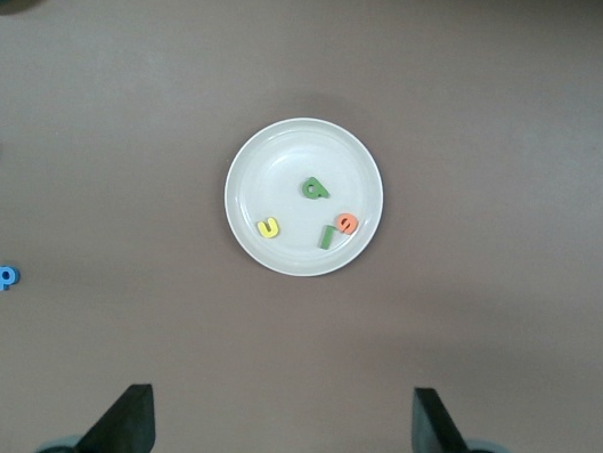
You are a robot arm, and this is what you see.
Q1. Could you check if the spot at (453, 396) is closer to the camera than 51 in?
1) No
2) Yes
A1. 2

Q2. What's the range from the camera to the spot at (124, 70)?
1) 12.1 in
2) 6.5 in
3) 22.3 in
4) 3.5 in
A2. 3

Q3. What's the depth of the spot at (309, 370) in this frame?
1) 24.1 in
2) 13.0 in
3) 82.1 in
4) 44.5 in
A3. 1

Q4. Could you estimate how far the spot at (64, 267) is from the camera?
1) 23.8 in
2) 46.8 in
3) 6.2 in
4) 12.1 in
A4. 1

